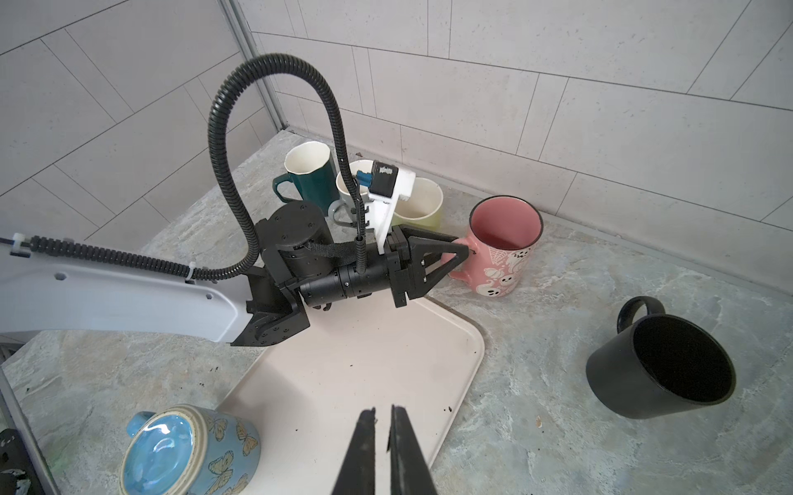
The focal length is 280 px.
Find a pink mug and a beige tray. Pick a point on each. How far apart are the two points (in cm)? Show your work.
Pink mug: at (505, 222), depth ≈ 38.8 cm
Beige tray: at (376, 354), depth ≈ 40.1 cm
Difference across the image ≈ 25.3 cm
Depth difference = 40.1 - 38.8 = 1.3 cm
Total distance = √(difference across the image² + depth difference²) = √(25.3² + 1.3²) = 25.3 cm
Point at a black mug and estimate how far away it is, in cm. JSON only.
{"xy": [662, 370], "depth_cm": 31.7}
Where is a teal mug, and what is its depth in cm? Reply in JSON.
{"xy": [194, 451], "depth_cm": 26.1}
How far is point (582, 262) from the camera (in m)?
0.436
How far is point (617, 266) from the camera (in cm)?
42.5
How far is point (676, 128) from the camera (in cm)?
34.2
